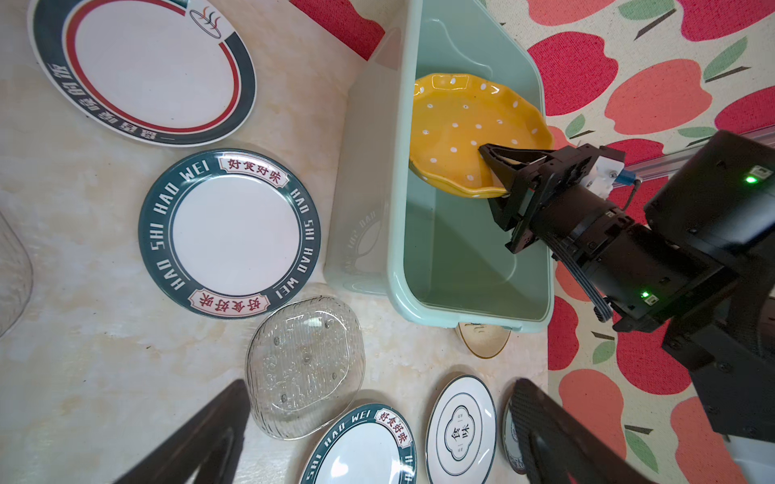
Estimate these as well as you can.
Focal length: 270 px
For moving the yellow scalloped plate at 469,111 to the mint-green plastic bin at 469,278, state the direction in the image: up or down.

down

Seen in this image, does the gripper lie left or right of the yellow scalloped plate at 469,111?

left

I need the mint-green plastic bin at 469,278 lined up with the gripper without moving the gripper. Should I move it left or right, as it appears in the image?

left

